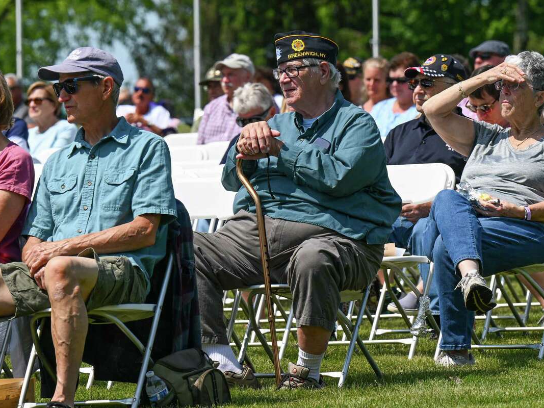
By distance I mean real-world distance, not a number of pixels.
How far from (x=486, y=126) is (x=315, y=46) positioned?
5.34ft

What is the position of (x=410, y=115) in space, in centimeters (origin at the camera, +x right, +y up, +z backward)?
(120, 77, -1751)

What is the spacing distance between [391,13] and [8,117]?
200 ft

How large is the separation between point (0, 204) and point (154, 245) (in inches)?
36.7

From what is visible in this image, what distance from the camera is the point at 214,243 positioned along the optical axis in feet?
35.2

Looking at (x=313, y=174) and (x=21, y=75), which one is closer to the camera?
(x=313, y=174)

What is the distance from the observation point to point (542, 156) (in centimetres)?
1143

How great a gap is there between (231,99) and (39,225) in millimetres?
11311

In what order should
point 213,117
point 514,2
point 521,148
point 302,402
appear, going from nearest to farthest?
point 302,402
point 521,148
point 213,117
point 514,2

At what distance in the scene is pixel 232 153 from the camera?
10852 millimetres

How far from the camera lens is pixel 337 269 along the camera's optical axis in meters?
9.93

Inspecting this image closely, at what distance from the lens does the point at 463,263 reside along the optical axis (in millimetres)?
10717

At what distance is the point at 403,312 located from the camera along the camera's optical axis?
13162 millimetres

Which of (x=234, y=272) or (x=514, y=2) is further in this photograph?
(x=514, y=2)

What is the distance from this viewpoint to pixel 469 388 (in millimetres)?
9647

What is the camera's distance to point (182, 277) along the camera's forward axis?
31.7 feet

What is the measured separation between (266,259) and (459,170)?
13.7 feet

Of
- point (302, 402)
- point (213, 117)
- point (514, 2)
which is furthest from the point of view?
point (514, 2)

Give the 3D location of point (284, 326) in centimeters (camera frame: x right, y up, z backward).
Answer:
(10, -92, -1523)

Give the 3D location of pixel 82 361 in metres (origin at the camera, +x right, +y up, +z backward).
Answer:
(-0.88, -0.73, -9.38)

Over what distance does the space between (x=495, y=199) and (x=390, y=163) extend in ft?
10.9

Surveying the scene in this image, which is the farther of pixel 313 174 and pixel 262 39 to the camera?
pixel 262 39

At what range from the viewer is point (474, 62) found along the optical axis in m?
21.5
